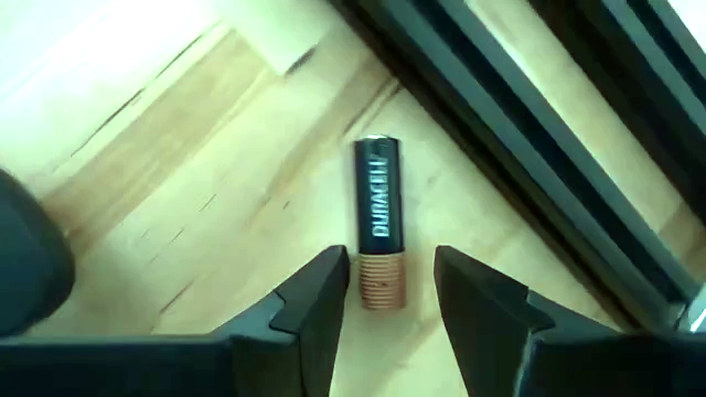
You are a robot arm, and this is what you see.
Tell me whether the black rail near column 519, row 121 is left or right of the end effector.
right
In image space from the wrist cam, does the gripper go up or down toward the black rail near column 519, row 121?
up
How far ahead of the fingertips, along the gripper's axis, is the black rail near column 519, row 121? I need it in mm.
6 millimetres
